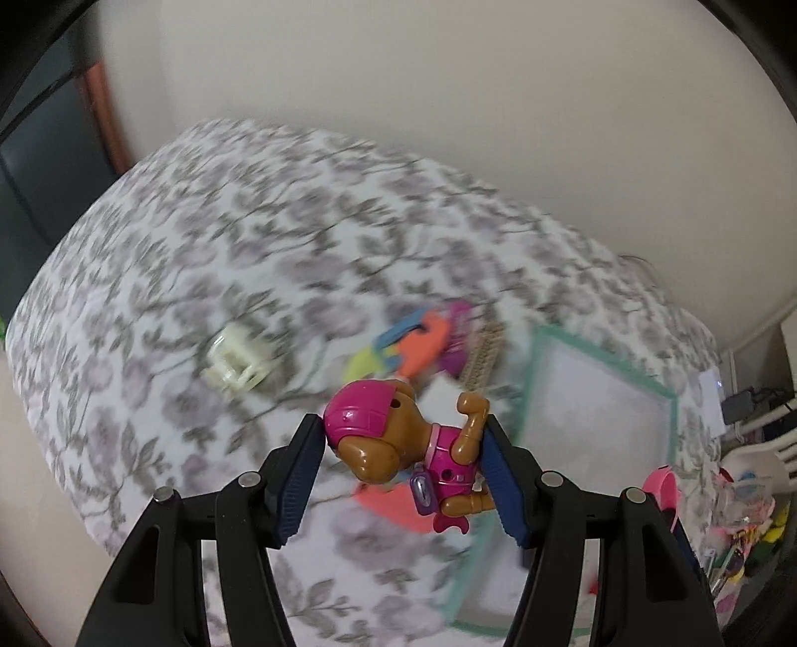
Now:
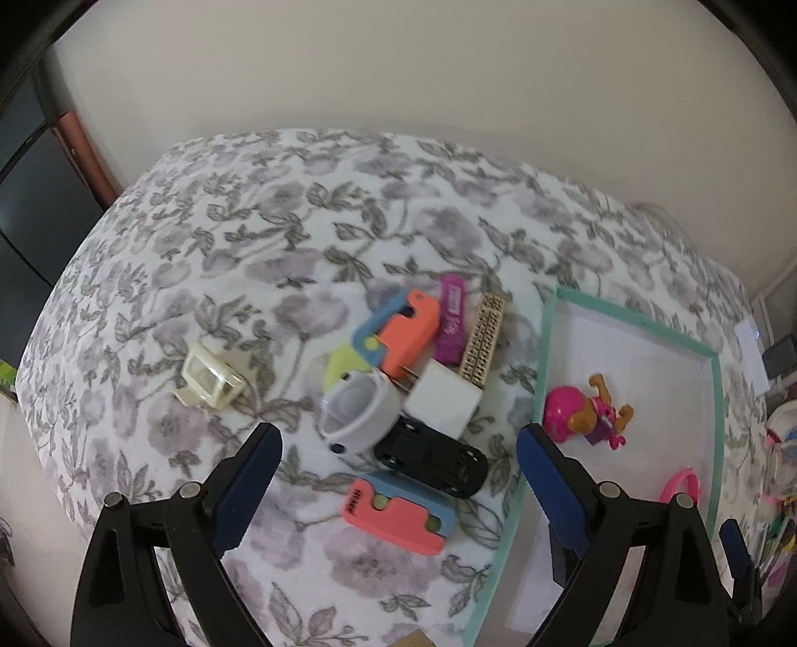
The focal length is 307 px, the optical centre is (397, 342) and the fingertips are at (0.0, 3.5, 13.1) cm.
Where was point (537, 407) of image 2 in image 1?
[518, 422]
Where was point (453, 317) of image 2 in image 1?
[458, 337]
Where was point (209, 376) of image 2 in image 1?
[235, 361]
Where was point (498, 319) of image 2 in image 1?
[494, 344]
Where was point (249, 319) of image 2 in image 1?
[276, 313]
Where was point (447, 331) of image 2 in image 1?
[451, 349]
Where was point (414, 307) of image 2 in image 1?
[428, 325]
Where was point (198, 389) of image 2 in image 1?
[224, 372]
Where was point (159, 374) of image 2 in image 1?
[178, 351]
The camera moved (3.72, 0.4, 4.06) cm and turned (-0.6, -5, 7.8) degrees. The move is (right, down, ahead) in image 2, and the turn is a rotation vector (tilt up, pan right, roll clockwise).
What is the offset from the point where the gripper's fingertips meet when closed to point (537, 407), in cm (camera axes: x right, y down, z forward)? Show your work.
In image 1: (518, 422)
Lens distortion: small
Corrected for the turn = (518, 422) rotated by (0.6, 5, -7.8) degrees = (560, 402)
Parallax in x = 560 - 537 = 23 px
Pixels from centre = 560 - 397 = 163 px
Depth = (focal length * move right - pixels from centre * move ahead) / parallax = (307 * 3.72 - 163 * 4.06) / 23 = (1142.04 - 661.78) / 23 = 480.26 / 23 = 20.9 cm
Right of the camera: about 10.4 cm
Down from the camera: about 4.9 cm
Offset = (right, down, depth) - fingertips = (10.4, 4.9, 20.9) - (0.0, 3.5, 13.1) = (10.4, 1.4, 7.8) cm
Is that point where the fingertips would close? no
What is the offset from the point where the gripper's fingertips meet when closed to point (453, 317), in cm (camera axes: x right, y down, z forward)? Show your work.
In image 1: (458, 337)
Lens distortion: small
Corrected for the turn = (458, 337) rotated by (0.6, 5, -7.8) degrees = (485, 323)
Parallax in x = 485 - 453 = 32 px
Pixels from centre = 485 - 397 = 88 px
Depth = (focal length * move right - pixels from centre * move ahead) / parallax = (307 * 3.72 - 88 * 4.06) / 32 = (1142.04 - 357.28) / 32 = 784.76 / 32 = 24.5 cm
Right of the camera = (x - centre x) * depth / focal length = (453 - 397) * 24.5 / 307 = 4.5 cm
Down from the camera = (y - centre y) * depth / focal length = (317 - 342) * 24.5 / 307 = -2.0 cm
Offset = (right, down, depth) - fingertips = (4.5, -2.0, 24.5) - (0.0, 3.5, 13.1) = (4.5, -5.5, 11.4) cm
Is that point where the fingertips would close? no
